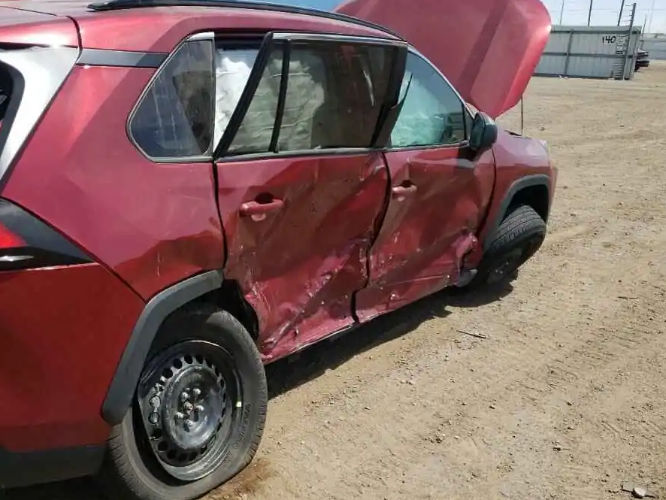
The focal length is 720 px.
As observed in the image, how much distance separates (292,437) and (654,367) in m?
2.39

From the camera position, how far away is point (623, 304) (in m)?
5.51

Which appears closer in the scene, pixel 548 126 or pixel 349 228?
pixel 349 228

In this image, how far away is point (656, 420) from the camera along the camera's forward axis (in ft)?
12.9

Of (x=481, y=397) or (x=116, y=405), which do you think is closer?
(x=116, y=405)

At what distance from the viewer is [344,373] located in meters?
4.21

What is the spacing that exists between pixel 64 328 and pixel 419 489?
176cm

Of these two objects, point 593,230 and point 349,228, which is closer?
point 349,228

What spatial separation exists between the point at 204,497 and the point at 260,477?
0.92ft

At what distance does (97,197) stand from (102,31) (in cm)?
61

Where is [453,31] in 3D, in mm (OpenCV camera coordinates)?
(971, -1772, 5974)

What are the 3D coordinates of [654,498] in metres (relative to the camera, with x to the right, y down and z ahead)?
(1.42, 1.11, 3.26)

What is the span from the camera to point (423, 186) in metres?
4.26

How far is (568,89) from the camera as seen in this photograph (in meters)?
26.0

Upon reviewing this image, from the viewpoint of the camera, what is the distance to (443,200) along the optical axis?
4.51 m

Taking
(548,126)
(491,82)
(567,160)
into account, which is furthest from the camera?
(548,126)

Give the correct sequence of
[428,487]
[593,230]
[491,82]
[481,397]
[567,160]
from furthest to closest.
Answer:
[567,160] → [593,230] → [491,82] → [481,397] → [428,487]

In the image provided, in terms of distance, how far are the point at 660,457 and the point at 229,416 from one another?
2.12 metres

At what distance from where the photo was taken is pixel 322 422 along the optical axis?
3.68 metres

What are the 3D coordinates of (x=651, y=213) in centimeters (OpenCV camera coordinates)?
(345, -39, 810)

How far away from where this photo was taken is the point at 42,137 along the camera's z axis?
2.25 m

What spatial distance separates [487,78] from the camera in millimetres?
5681

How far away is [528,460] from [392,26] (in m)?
4.10
